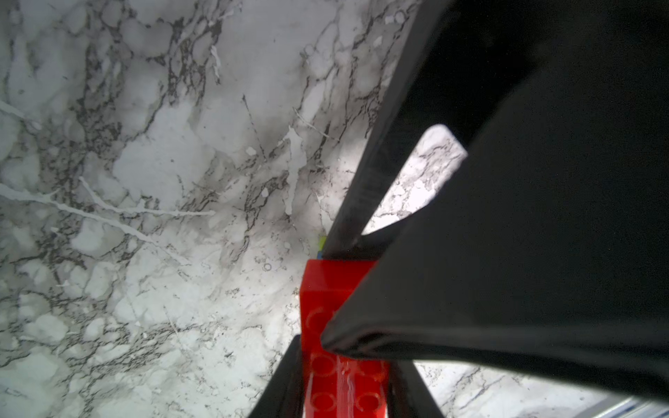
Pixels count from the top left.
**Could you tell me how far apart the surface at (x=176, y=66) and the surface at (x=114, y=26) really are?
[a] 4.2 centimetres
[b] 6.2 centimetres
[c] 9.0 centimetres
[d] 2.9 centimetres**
d

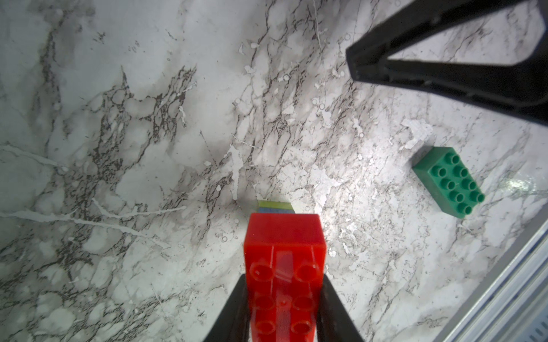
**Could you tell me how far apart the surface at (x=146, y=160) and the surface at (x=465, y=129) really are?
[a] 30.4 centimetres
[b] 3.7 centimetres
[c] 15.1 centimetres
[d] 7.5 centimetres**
a

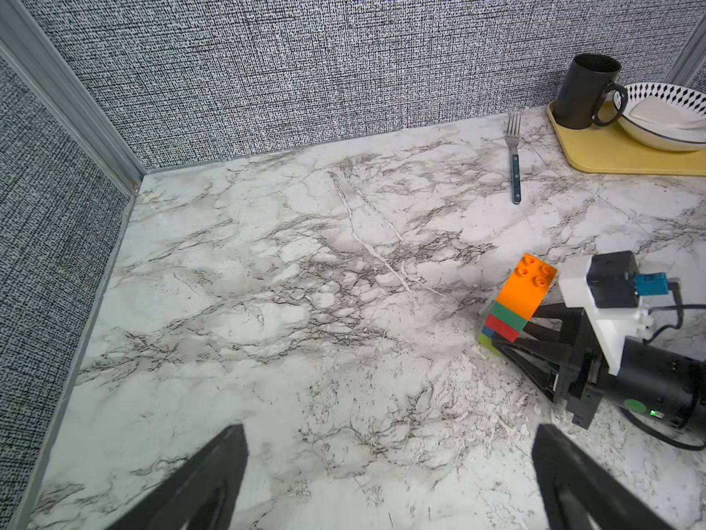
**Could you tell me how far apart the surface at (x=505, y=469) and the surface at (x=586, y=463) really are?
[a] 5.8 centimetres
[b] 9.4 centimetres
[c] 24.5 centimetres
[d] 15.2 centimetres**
c

